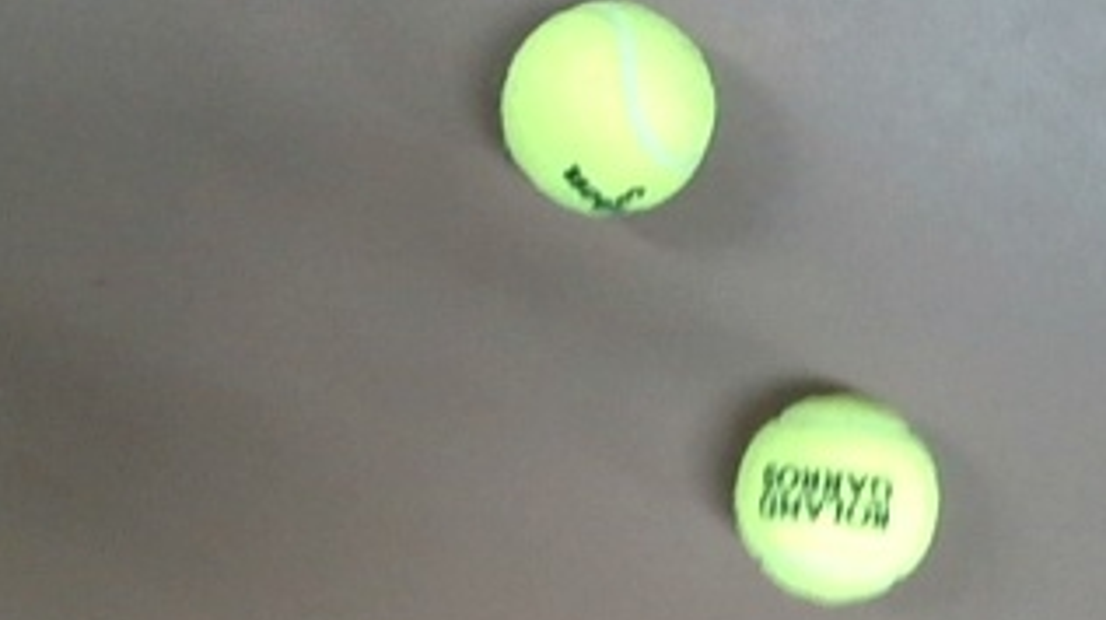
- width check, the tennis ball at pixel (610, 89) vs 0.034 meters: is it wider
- Yes
